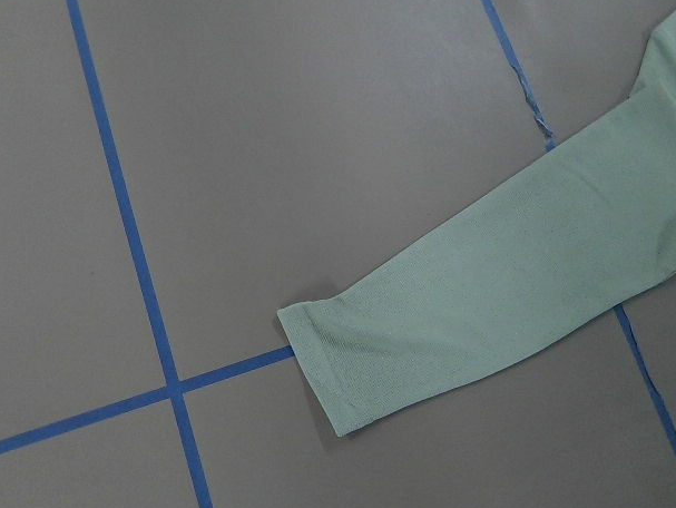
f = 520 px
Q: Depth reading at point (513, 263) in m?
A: 0.480
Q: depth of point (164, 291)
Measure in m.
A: 0.434
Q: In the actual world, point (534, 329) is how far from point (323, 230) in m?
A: 0.210
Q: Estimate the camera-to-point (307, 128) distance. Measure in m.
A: 0.484
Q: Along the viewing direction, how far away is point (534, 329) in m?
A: 0.467
